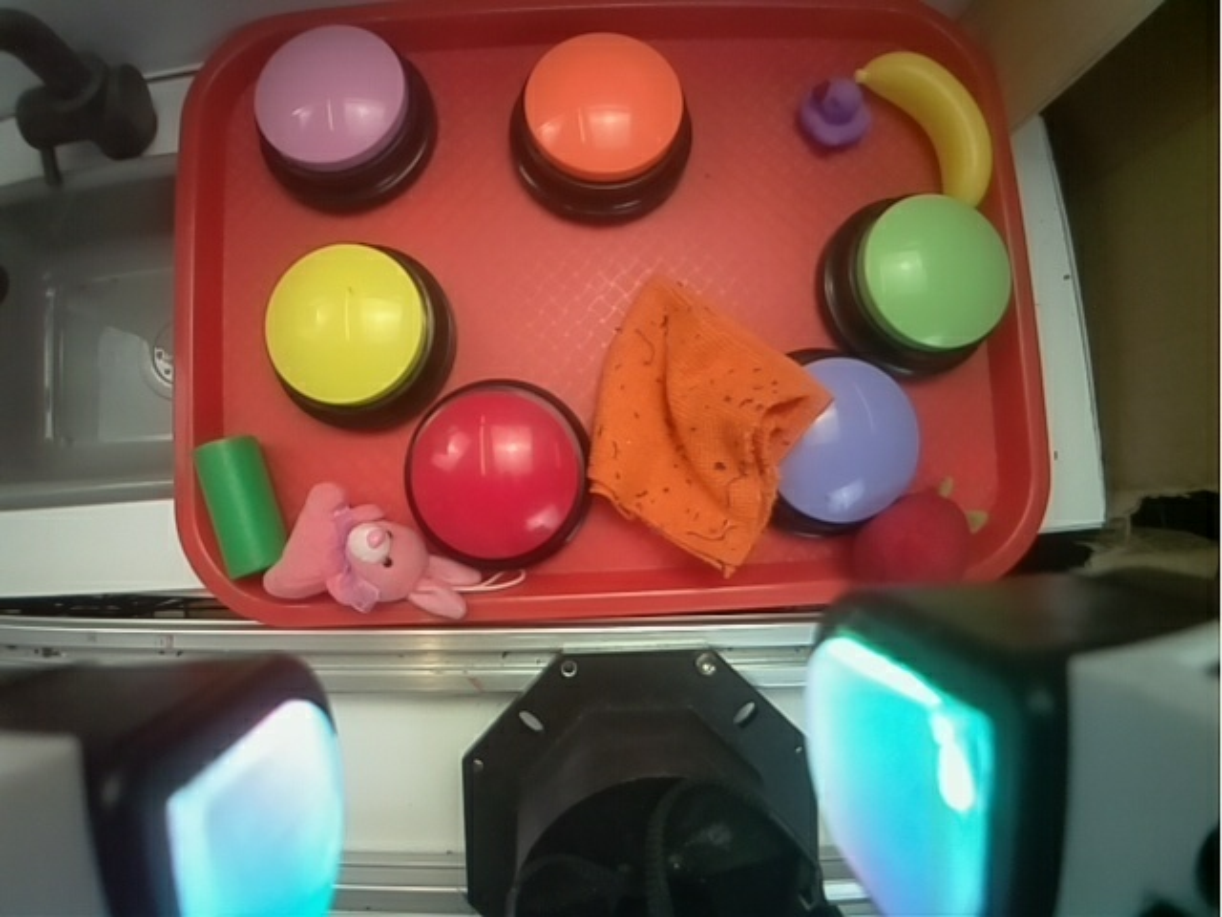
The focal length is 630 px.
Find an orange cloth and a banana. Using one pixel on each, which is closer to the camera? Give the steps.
Orange cloth: at (701, 411), depth ≈ 26.2 cm
Banana: at (905, 77), depth ≈ 29.6 cm
Depths: 26.2 < 29.6
Answer: orange cloth
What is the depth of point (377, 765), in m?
0.29
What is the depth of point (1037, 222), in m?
0.32
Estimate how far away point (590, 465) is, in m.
0.28
